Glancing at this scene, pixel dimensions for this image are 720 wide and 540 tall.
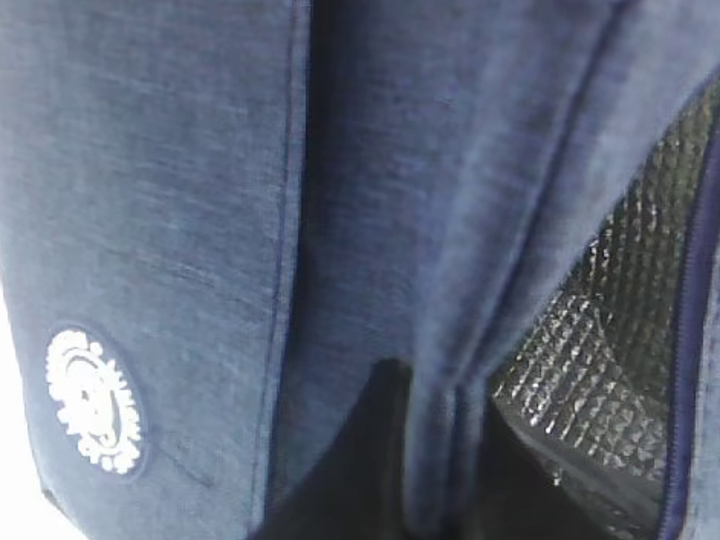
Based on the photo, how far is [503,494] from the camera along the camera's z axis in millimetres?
81

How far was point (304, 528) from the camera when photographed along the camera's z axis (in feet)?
0.251

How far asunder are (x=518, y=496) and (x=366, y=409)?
0.027 metres

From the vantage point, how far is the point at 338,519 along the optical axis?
0.078m

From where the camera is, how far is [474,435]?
0.307 ft

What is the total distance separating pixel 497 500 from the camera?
0.080 m

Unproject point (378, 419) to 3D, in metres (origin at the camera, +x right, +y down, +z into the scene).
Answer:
(0.002, 0.019, 0.098)

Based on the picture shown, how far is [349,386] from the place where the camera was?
0.416ft

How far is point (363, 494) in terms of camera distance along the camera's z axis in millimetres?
82

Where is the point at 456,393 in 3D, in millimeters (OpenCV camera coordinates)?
(12, 16, 97)

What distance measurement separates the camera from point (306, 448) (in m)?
0.139

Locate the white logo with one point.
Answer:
(94, 401)
